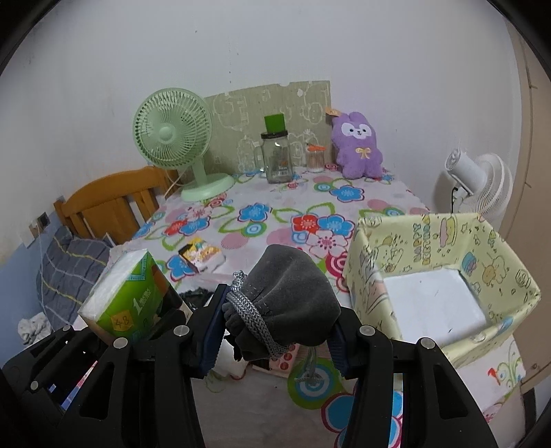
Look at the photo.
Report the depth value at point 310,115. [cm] 57.4
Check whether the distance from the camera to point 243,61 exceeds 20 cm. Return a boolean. True
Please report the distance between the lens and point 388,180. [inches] 19.9
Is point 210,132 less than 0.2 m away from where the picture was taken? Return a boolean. False
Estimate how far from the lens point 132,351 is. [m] 0.061
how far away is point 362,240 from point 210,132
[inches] 17.0
